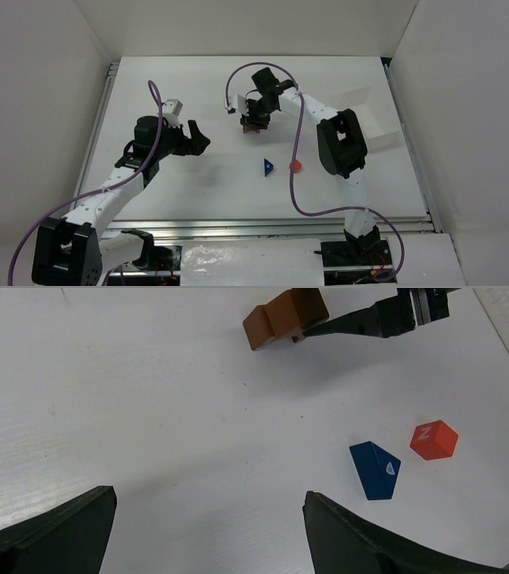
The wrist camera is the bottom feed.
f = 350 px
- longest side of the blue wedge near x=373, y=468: 0.056 m
